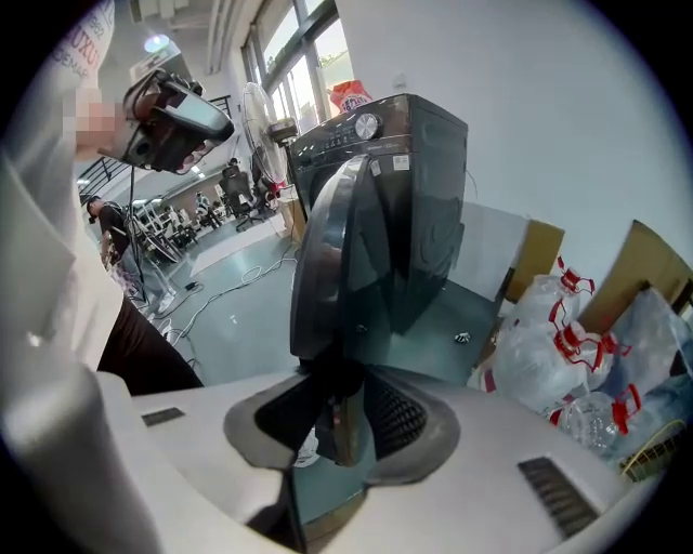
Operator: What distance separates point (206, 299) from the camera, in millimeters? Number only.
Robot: 1273
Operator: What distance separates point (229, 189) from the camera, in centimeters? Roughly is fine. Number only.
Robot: 220
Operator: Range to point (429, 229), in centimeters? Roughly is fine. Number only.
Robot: 46
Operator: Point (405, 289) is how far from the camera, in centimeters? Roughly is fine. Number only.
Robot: 53
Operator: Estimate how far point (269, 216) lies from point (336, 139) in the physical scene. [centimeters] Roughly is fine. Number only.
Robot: 315
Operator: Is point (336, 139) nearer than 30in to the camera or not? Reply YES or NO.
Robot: YES
